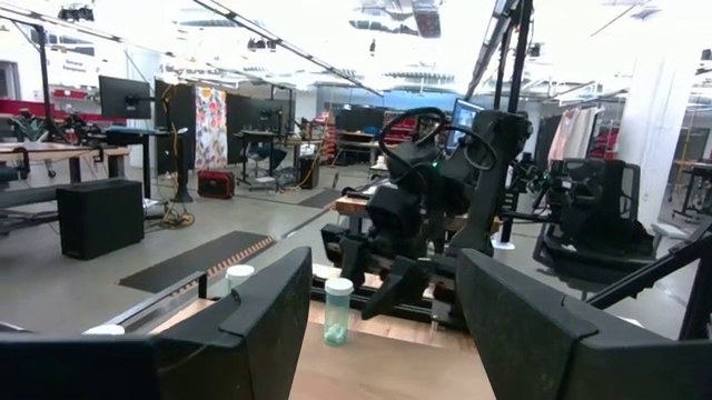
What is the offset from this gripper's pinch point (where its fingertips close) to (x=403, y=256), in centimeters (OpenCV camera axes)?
(4.3, 4.3, 31.4)

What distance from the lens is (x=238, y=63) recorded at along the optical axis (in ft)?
18.697

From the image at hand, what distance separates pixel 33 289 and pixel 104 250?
65.8cm

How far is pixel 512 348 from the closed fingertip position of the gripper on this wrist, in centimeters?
4.2

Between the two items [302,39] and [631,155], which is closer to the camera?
[631,155]

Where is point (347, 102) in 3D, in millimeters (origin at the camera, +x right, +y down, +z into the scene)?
(-171, -1597, 5742)

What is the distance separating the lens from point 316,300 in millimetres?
747

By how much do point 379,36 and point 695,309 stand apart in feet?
17.956

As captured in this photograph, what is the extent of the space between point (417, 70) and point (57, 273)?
482.0cm

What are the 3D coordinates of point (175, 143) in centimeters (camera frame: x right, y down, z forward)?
(-218.1, -70.3, 426.6)

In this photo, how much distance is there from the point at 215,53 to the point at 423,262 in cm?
619.0

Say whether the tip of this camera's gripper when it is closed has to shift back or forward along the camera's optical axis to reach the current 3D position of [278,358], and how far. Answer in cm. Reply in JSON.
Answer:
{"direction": "back", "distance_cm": 3.5}

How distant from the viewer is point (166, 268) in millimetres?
2761

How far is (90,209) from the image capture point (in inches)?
110.29

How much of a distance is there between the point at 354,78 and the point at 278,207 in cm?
233.4

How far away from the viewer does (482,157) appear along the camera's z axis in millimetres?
473

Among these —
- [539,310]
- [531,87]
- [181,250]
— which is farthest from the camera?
[531,87]

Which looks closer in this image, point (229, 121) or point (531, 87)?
point (531, 87)

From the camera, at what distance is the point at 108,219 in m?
2.955

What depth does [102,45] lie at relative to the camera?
4.903m

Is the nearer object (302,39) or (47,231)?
(47,231)

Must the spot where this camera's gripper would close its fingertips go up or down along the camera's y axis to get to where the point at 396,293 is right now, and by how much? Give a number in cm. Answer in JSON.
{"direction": "down", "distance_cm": 8.3}

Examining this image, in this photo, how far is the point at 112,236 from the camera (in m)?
3.012

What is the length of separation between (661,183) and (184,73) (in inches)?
252.58

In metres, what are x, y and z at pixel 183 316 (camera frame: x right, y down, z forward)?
(-0.184, 0.119, 0.376)

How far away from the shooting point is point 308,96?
5.794 meters

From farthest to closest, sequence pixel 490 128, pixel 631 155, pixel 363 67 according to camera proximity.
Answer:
pixel 363 67 → pixel 631 155 → pixel 490 128
